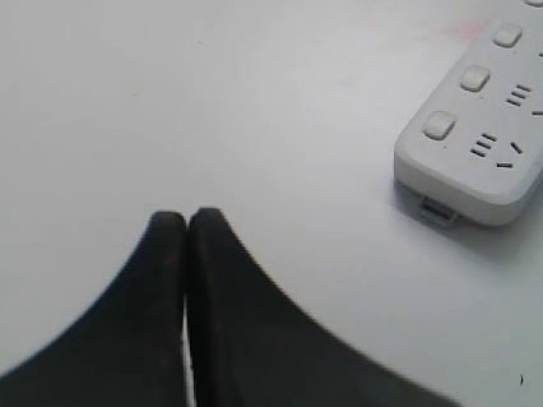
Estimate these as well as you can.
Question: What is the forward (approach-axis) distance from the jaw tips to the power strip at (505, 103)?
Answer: 24.1 centimeters.

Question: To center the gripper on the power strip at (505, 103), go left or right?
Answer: Right.

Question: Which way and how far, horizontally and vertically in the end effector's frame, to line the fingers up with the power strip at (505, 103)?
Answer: Right by 18.4 centimeters, down by 5.1 centimeters.

